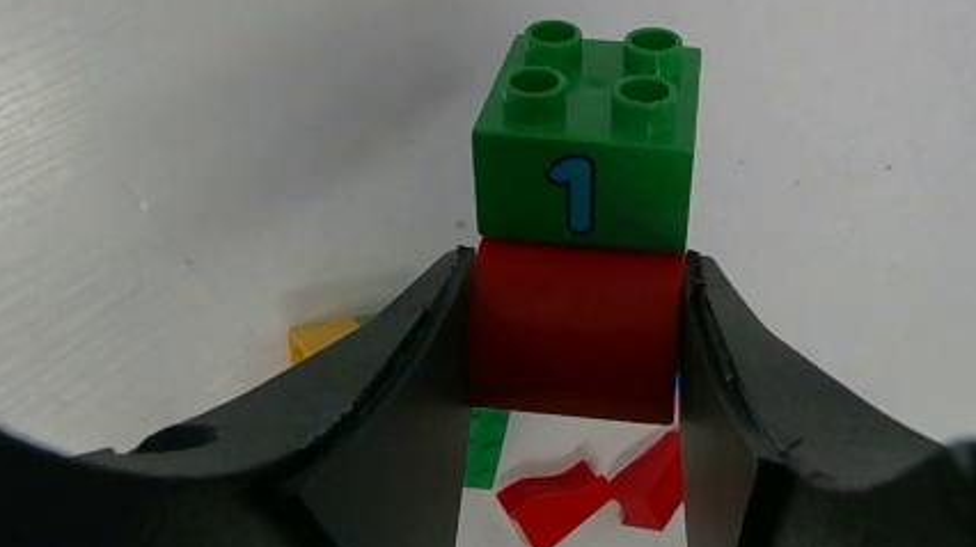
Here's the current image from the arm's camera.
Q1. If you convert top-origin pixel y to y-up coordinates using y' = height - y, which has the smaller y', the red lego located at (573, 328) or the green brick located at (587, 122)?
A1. The red lego.

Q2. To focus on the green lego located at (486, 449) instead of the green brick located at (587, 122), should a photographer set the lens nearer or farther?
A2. Farther.

